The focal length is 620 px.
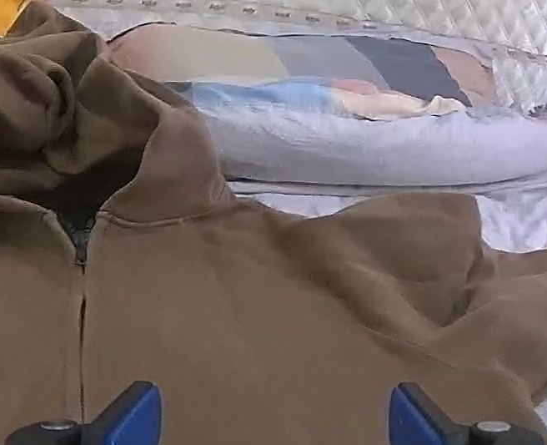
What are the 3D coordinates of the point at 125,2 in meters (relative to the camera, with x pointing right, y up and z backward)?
(-0.242, 0.363, -0.972)

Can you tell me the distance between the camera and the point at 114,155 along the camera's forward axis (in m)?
0.58

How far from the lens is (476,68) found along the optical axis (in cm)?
114.6

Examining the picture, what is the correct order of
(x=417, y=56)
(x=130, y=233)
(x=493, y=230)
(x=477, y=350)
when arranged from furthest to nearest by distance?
1. (x=417, y=56)
2. (x=493, y=230)
3. (x=130, y=233)
4. (x=477, y=350)

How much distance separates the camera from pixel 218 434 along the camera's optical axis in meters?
0.36

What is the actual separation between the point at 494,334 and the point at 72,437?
432 mm

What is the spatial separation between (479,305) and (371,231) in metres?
0.12

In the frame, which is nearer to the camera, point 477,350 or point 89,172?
point 477,350

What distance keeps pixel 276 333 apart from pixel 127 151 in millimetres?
229

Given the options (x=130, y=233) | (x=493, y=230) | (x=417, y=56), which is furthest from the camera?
(x=417, y=56)

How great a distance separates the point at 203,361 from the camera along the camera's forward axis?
42.4 centimetres

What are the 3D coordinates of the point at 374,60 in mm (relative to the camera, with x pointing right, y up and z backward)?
(169, 273, -1028)

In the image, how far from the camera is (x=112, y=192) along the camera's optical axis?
590 mm

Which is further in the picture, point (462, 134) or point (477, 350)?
point (462, 134)

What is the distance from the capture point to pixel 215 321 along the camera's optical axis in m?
0.47

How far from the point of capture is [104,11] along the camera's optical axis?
38.06 inches

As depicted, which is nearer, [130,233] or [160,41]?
[130,233]

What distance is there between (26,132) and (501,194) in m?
0.66

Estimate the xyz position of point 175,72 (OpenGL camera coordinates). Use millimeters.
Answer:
(-136, 209, -852)

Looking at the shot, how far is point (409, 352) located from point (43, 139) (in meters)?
0.38

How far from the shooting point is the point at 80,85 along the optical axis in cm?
58.6

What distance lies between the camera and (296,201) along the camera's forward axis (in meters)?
0.71

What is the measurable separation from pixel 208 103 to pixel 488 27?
744 millimetres
